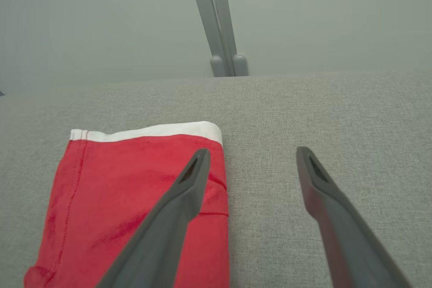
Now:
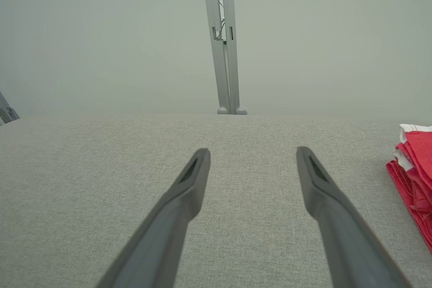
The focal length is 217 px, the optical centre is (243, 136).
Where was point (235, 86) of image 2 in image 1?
[228, 27]
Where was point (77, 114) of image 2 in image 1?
[31, 96]
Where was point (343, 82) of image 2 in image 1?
[375, 10]
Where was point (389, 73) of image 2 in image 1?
out of view
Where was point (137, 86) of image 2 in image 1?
[107, 39]
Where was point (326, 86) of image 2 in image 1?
[350, 18]
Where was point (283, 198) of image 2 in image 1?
[294, 243]
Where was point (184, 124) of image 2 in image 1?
[157, 106]
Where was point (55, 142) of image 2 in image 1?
[4, 146]
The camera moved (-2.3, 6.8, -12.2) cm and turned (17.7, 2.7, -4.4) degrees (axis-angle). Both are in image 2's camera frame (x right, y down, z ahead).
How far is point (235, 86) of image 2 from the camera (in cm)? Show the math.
Same point in image 1: (228, 27)
Lens distortion: small
Without the rotation = (228, 27) rotated by (-17.7, -2.7, 4.4) degrees = (225, 100)
Parallax in y = 100 − 86 = 14 px
Pixels from centre = 100 − 136 = -36 px
Depth = (focal length × move down − pixels from centre × move ahead) ÷ parallax = (217 × 6.8 − (-36) × (-12.2)) ÷ 14 = (1475.6 − 439.2) ÷ 14 = 1036.4 ÷ 14 = 74.0 cm
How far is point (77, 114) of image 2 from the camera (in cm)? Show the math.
Same point in image 1: (31, 96)
Lens distortion: too large to triangulate
Estimated depth ≈ 51.7 cm
